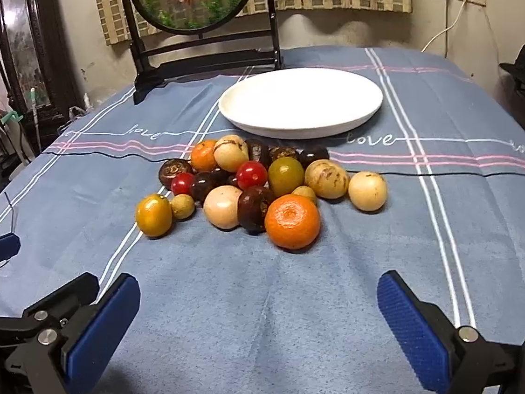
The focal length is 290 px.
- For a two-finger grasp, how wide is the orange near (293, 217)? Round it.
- 5 cm
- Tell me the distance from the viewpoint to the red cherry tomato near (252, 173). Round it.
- 27 cm
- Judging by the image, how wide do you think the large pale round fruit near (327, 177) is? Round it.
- 4 cm
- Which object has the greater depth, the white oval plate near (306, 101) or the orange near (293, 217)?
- The white oval plate
